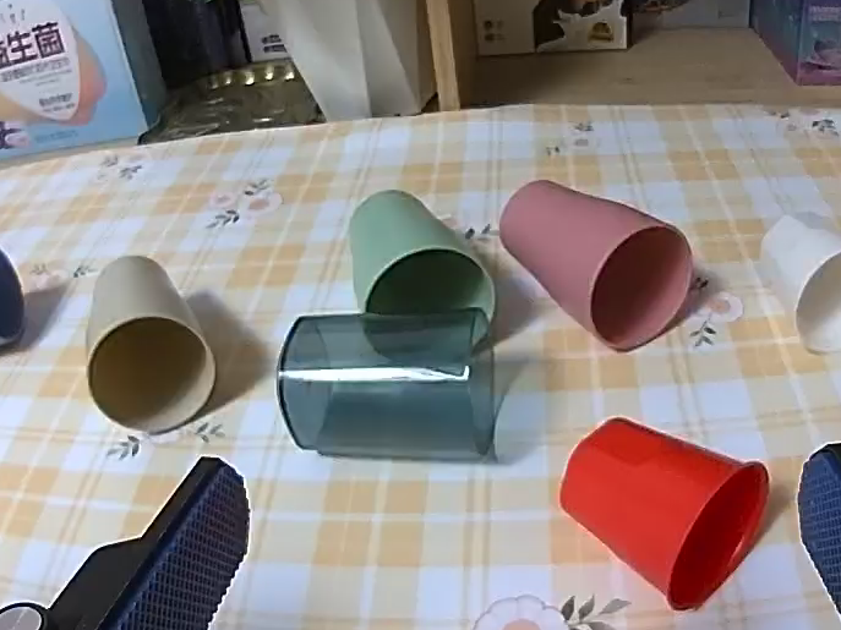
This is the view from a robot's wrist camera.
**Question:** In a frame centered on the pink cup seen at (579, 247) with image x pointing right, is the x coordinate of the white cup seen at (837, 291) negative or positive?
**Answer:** positive

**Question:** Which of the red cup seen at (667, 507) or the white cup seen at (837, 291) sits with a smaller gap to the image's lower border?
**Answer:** the red cup

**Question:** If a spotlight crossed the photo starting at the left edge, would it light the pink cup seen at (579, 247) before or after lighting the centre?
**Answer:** after

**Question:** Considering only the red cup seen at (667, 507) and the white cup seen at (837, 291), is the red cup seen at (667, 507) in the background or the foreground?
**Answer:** the foreground

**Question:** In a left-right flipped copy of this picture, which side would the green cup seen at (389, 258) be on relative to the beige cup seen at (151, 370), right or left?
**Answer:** left

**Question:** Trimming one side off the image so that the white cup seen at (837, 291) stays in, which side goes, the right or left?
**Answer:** left

